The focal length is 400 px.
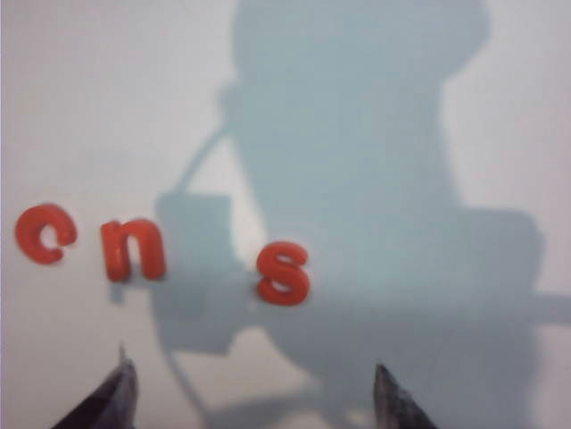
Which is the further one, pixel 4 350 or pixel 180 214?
pixel 4 350

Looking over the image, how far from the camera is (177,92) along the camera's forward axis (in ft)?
0.491

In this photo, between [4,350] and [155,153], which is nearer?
[155,153]

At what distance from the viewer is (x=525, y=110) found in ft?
0.439

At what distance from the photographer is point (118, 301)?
0.551ft

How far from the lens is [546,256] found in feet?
0.462

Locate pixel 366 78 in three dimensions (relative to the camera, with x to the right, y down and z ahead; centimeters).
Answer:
(2.6, -4.6, 13.9)

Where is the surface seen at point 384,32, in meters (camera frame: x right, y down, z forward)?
(0.031, -0.060, 0.136)

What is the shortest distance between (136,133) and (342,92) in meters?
0.078

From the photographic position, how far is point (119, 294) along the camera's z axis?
167 mm

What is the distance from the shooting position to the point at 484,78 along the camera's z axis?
0.440 feet

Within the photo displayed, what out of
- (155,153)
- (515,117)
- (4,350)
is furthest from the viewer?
(4,350)

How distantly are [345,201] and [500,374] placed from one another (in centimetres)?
8.6

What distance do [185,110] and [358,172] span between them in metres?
0.068

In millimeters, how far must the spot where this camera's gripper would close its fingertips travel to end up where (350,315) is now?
67

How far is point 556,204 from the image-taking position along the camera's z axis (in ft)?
0.451

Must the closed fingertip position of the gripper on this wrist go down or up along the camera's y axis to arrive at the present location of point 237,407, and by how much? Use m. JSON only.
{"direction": "down", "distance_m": 0.043}

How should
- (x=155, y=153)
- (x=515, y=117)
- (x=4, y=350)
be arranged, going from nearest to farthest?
(x=515, y=117) → (x=155, y=153) → (x=4, y=350)

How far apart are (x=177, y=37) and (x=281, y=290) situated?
0.329ft

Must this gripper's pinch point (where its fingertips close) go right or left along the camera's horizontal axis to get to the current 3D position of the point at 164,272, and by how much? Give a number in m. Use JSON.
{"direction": "left", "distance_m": 0.041}

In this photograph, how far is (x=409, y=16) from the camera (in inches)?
5.28

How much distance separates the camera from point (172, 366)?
0.557ft

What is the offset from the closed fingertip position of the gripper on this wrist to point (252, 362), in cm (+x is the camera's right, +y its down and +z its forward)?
(-0.7, 2.3, 6.8)

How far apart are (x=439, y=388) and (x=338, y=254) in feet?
0.210

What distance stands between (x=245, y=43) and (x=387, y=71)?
50mm

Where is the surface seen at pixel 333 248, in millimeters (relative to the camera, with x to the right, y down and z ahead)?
(16, 13, 151)
